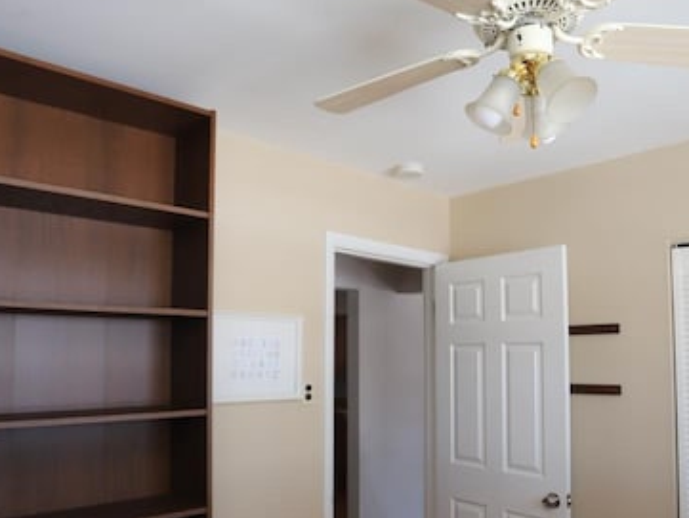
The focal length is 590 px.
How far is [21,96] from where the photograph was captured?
1.87m

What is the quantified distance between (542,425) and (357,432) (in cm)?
176

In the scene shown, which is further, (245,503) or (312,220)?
(312,220)

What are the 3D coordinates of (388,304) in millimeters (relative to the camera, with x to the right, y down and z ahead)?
(325, 349, 4375)

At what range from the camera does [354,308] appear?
4.19 metres

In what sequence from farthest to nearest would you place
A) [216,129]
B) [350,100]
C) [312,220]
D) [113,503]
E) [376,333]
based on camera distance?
[376,333], [312,220], [216,129], [113,503], [350,100]

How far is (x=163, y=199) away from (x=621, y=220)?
6.34ft

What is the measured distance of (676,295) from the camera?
2.44 m

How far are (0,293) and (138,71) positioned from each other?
0.81 m

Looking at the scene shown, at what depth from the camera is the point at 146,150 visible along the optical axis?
2.13 metres

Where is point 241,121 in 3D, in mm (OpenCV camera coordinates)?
(-393, -516, 2312)

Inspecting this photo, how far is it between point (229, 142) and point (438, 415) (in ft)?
5.54

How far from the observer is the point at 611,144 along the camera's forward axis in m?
2.53

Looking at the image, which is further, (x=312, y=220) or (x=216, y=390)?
(x=312, y=220)

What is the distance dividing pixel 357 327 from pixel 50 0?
2.95m

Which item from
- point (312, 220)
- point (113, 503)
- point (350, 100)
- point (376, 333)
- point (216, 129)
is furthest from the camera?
point (376, 333)

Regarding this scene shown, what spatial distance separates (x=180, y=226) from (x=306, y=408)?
954 mm

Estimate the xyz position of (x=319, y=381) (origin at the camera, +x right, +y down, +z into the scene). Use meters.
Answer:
(-0.11, 0.54, 2.56)

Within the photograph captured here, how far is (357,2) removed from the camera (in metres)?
1.54

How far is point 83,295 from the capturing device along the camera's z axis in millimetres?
1924

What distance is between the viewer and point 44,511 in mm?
1733

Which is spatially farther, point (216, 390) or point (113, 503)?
point (216, 390)

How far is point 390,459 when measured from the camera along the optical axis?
4194 mm
